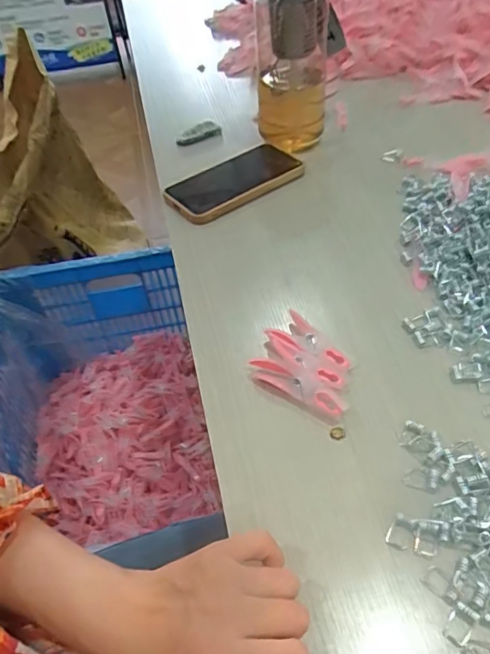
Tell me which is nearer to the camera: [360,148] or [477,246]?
[477,246]

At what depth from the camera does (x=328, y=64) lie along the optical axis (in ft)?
2.570

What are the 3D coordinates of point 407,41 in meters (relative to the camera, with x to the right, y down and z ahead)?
(0.242, -0.407, 0.786)

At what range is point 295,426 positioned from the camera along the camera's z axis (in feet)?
1.213

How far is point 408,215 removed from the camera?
1.762 feet

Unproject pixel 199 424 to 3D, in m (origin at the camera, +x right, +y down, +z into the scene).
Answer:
(-0.094, 0.212, 1.024)

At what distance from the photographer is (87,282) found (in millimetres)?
1105

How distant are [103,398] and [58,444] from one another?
0.133 m

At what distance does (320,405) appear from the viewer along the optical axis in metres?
0.372

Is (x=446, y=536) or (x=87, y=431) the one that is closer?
(x=446, y=536)

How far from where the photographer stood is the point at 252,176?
2.107 ft

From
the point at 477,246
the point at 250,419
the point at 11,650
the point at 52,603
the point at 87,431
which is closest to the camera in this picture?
the point at 11,650

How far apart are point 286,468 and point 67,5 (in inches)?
108.45

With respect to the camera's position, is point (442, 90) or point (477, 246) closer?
point (477, 246)

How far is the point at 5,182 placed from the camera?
3.659 feet

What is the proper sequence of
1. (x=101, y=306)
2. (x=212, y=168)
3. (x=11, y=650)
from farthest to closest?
(x=101, y=306)
(x=212, y=168)
(x=11, y=650)

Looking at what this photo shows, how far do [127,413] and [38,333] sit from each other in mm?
255

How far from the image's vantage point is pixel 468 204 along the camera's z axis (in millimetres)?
493

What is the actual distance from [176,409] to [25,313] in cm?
36.0

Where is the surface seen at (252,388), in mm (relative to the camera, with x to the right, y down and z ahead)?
(7, 53, 398)

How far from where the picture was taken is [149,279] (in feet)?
3.687

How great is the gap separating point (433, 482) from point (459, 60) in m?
0.652
